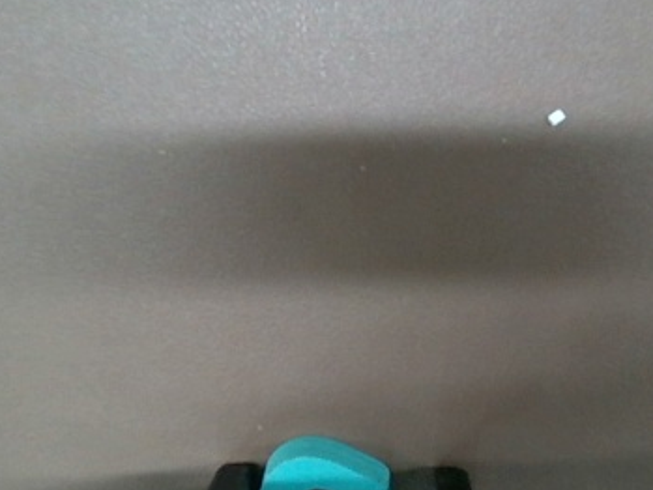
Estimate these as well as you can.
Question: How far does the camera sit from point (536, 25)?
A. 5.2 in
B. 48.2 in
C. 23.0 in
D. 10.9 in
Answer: A.

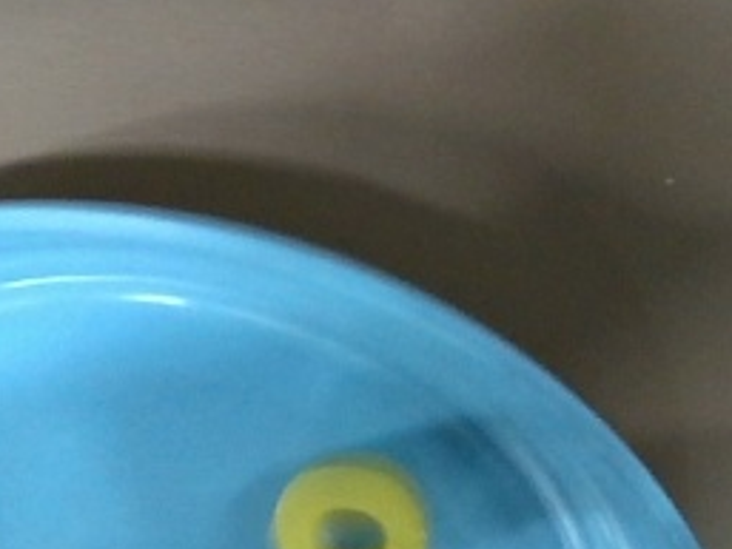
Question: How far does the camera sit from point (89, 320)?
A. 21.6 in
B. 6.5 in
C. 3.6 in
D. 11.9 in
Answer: B.

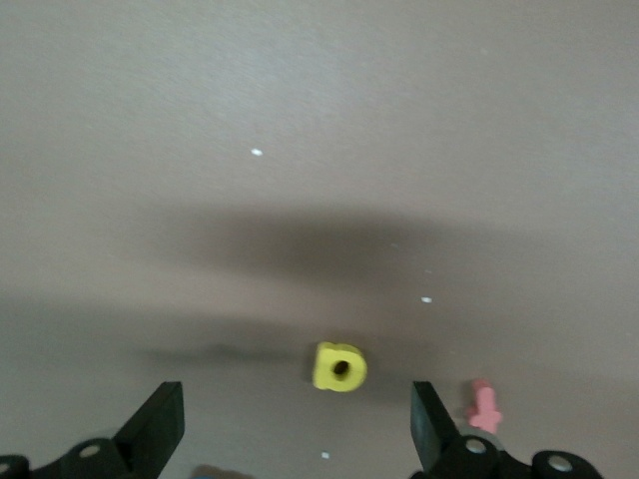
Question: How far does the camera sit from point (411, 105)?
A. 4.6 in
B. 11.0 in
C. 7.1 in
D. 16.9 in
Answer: C.

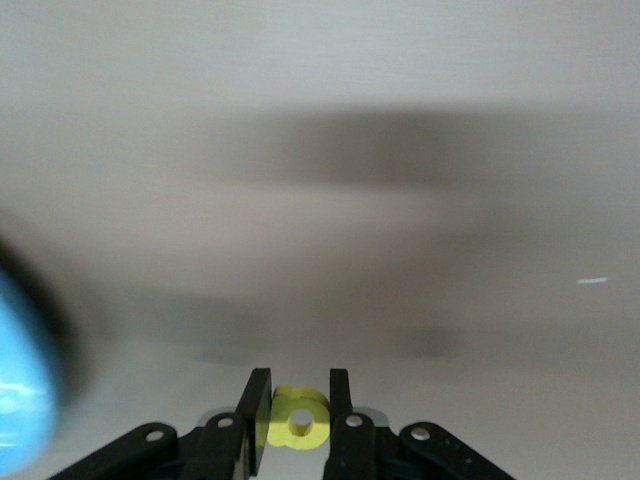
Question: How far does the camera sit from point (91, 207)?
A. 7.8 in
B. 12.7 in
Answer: A.

